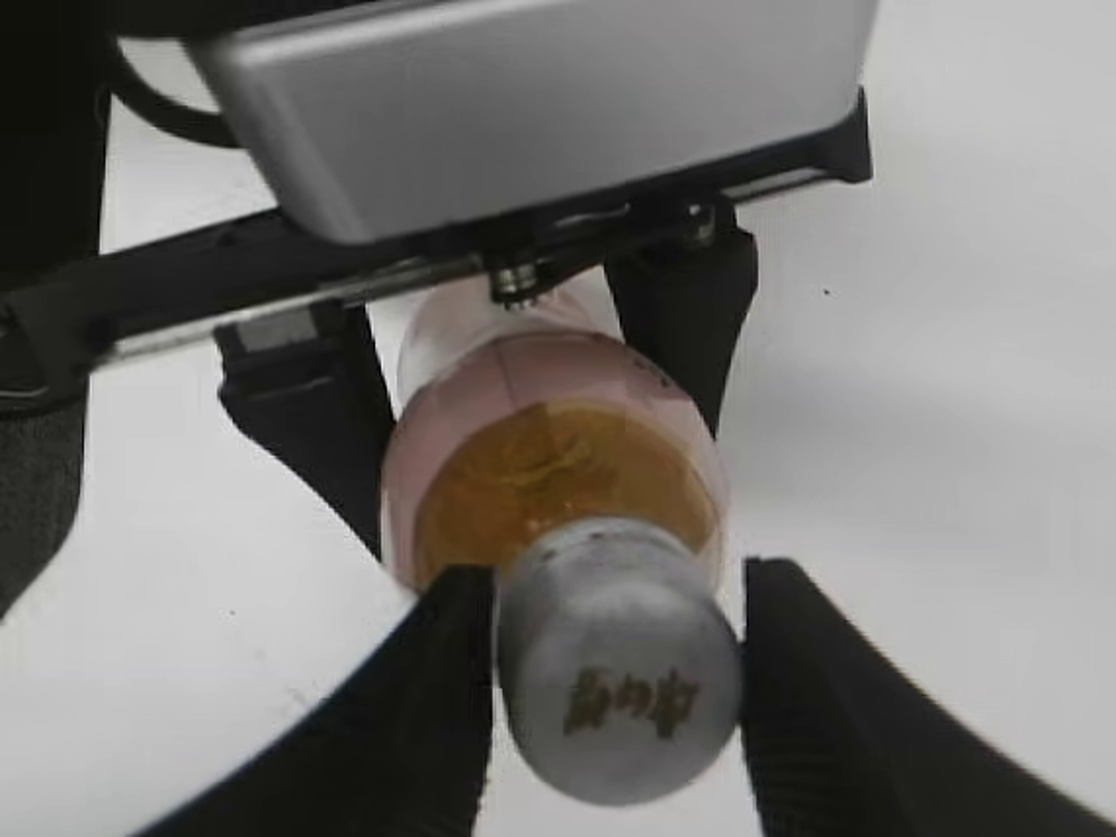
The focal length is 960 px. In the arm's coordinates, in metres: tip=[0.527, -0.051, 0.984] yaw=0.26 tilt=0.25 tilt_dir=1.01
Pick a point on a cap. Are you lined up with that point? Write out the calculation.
Cap: pixel (620, 665)
Spot straight below the gripper: (620, 634)
Offset right in the picture ≈ -0.003 m
Offset up in the picture ≈ 0.002 m
Picture right, in the arm's axes = (cos(yaw), sin(yaw)) = (cos(0.26), sin(0.26)) = (0.966, 0.257)
Picture up, in the arm's axes = (-sin(yaw), cos(yaw)) = (-0.257, 0.966)
Move = offset right · picture right + offset up · picture up = -0.003 · (0.966, 0.257) + 0.002 · (-0.257, 0.966) = (-0.003, 0.001) m
New position = tip + move = (0.527, -0.051) + (-0.003, 0.001) = (0.524, -0.050) m
Length of the move = √((-0.003)² + 0.001²) = 0.003 m
Lined up (within 0.02 m)? 0.003 < 0.02, so yes
